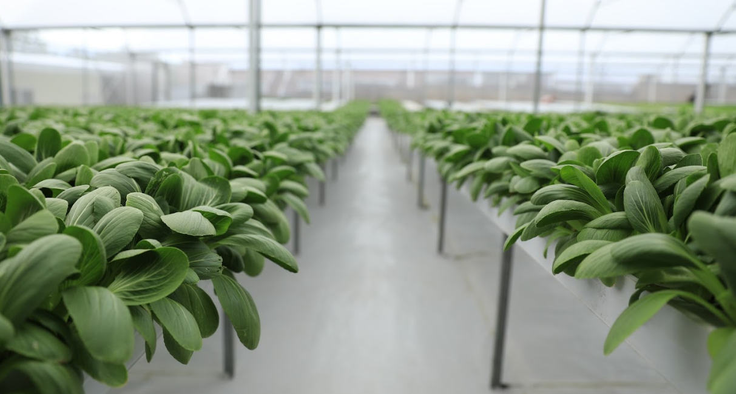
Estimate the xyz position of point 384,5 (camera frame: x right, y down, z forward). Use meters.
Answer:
(0.40, -4.73, 13.07)

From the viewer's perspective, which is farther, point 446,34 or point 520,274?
point 446,34

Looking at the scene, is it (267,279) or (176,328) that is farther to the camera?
(267,279)

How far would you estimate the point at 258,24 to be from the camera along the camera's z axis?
5812mm

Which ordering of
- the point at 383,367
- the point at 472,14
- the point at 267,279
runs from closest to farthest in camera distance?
1. the point at 383,367
2. the point at 267,279
3. the point at 472,14

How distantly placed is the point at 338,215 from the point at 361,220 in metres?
0.28

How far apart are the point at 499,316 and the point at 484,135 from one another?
2.47 feet

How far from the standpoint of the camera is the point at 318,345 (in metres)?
2.44

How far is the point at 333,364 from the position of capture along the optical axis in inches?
89.4

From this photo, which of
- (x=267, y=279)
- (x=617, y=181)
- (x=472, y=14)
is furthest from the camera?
(x=472, y=14)

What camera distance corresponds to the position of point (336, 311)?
281cm

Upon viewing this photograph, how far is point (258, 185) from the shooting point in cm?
156

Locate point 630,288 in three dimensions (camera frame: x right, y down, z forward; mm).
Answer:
(486, 170, 980)

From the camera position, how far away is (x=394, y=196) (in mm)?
5926

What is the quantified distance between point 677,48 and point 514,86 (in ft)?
30.5

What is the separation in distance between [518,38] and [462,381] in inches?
699

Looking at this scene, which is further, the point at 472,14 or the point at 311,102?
the point at 311,102

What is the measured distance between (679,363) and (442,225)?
2933 millimetres

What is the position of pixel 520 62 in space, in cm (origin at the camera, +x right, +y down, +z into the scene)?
(609, -537, 2105)

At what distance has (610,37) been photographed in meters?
16.5

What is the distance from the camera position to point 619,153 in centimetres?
118

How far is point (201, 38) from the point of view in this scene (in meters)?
16.6

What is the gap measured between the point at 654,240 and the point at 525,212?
0.65 meters
